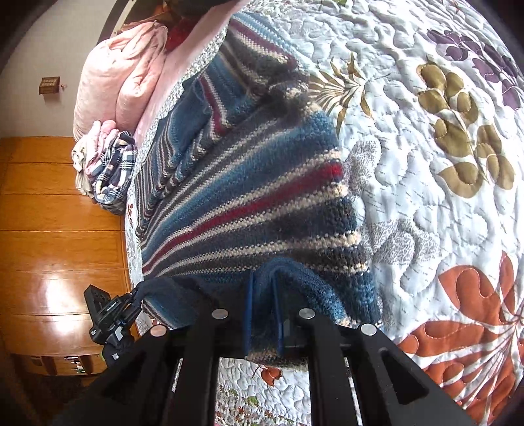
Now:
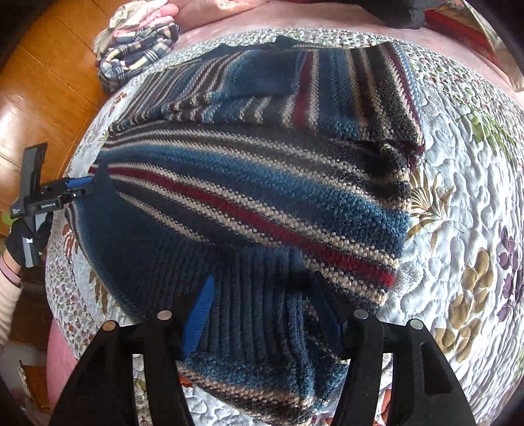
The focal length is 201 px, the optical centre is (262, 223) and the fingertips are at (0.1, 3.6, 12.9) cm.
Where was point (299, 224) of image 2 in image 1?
[260, 191]
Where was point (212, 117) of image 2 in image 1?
[181, 174]
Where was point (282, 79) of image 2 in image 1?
[198, 113]
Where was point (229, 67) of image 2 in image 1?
[169, 134]
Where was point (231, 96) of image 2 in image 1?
[182, 151]
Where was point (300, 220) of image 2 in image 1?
[259, 188]
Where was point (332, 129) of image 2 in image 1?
[237, 115]
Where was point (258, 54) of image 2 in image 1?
[178, 109]
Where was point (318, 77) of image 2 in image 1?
[215, 89]
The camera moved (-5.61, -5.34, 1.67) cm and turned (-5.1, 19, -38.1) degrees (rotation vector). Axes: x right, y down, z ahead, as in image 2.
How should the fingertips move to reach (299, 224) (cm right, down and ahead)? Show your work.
In image 1: (260, 191)
Lens distortion: small
Without the rotation = (260, 191) rotated by (5.1, -19, 38.1) degrees = (223, 156)
Shift in x = 223 − 299 = -76 px
Pixels from centre = 223 − 262 = -39 px
Depth = (focal length × move right − pixels from centre × move ahead) ÷ shift = (201 × (-5.61) − (-39) × 1.67) ÷ (-76) = (-1127.61 − (-65.13)) ÷ (-76) = -1062.48 ÷ (-76) = 14.0 cm
Right of the camera = (x − centre x) × depth ÷ focal length = (299 − 262) × 14.0 ÷ 201 = 2.6 cm
Down from the camera = (y − centre y) × depth ÷ focal length = (224 − 223) × 14.0 ÷ 201 = 0.1 cm
From the fingertips = (right, down, depth) − fingertips = (2.6, 0.1, 14.0) − (0.1, 3.6, 12.9) = (2.5, -3.5, 1.1) cm
Would the fingertips close on that exact spot? no
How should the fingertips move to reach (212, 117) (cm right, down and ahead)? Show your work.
In image 1: (181, 174)
Lens distortion: large, but it mostly cancels out here
Without the rotation = (181, 174) rotated by (5.1, -19, 38.1) degrees = (159, 72)
Shift in x = 159 − 212 = -53 px
Pixels from centre = 159 − 262 = -103 px
Depth = (focal length × move right − pixels from centre × move ahead) ÷ shift = (201 × (-5.61) − (-103) × 1.67) ÷ (-53) = (-1127.61 − (-172.01)) ÷ (-53) = -955.6 ÷ (-53) = 18.0 cm
Right of the camera ≈ -5.1 cm
Down from the camera ≈ -10.7 cm
From the fingertips = (right, down, depth) − fingertips = (-5.1, -10.7, 18.0) − (0.1, 3.6, 12.9) = (-5.2, -14.3, 5.1) cm
Would the fingertips close on that exact spot? no
